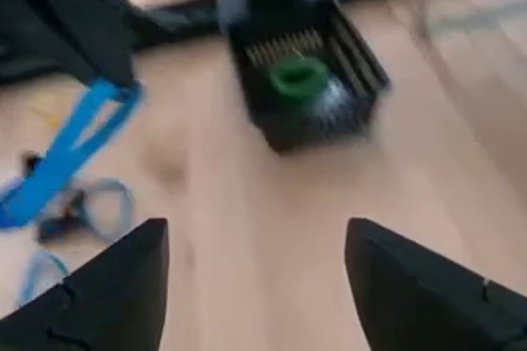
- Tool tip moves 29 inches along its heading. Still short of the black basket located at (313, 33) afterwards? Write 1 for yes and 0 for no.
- 0
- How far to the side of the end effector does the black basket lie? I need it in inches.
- 3.4 inches to the right
